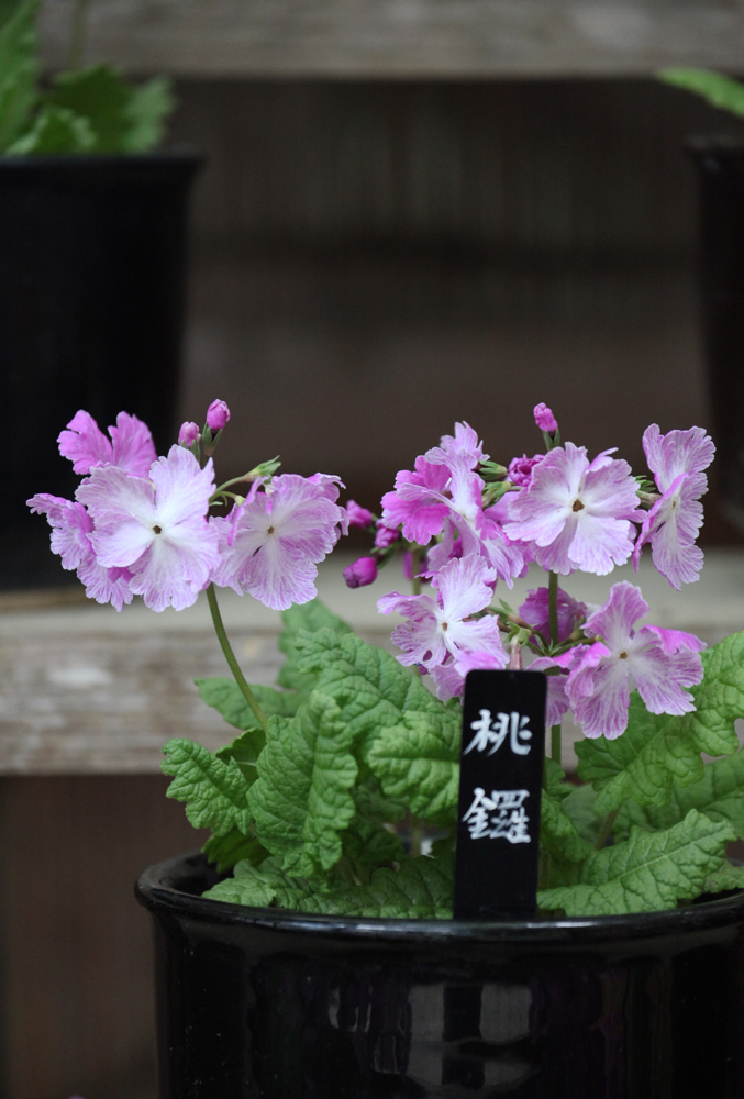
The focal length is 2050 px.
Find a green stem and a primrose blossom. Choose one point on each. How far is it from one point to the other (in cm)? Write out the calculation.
Green stem: at (233, 661), depth ~ 55.2 cm
Primrose blossom: at (675, 502), depth ~ 53.0 cm
Difference in the image plane ~ 12.3 cm
Depth difference = 55.2 - 53.0 = 2.2 cm
Distance = sqrt(difference in the image plane**2 + depth difference**2) = sqrt(12.3**2 + 2.2**2) = 12.5 cm
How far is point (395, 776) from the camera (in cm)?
51.0
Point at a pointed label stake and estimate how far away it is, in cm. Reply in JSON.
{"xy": [500, 795], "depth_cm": 50.5}
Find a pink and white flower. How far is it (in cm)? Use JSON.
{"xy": [155, 528], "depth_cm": 52.2}
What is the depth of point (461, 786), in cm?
50.6
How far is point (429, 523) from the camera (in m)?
0.548
